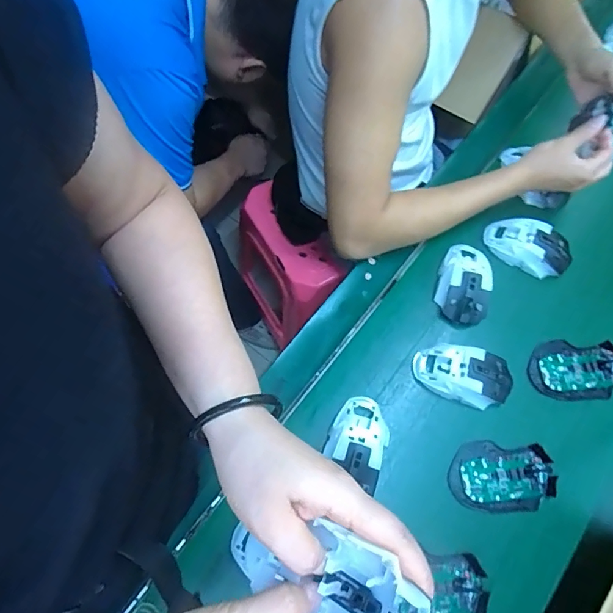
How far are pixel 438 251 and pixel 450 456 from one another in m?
0.267

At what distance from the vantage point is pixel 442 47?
557mm

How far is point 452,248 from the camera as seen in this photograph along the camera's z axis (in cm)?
60.8

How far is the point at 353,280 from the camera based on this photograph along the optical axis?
0.605m

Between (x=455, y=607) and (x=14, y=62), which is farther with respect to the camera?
(x=455, y=607)

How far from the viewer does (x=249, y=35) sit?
2.439ft

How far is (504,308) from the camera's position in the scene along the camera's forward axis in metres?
0.607

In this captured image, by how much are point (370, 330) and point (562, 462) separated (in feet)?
0.889

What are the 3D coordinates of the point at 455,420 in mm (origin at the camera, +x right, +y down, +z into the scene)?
(180, 137, 540)

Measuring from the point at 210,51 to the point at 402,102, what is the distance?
1.583 feet

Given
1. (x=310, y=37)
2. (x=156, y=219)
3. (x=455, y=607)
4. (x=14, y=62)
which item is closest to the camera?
(x=14, y=62)

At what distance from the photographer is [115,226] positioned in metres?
0.306

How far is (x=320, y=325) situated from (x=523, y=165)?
0.325 metres

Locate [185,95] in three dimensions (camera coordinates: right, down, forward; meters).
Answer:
(-0.184, -0.322, 0.677)

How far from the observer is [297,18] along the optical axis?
1.710 ft

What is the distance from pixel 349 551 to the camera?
0.273 meters

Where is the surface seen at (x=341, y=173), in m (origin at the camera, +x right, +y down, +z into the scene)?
(0.042, -0.157, 0.522)

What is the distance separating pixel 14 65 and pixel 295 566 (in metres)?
0.278

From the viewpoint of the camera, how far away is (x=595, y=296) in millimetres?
607

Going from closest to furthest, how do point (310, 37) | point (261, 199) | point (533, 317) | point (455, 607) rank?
point (455, 607)
point (310, 37)
point (533, 317)
point (261, 199)

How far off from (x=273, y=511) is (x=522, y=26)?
868 millimetres

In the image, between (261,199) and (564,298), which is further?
(261,199)

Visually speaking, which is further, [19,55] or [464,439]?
[464,439]
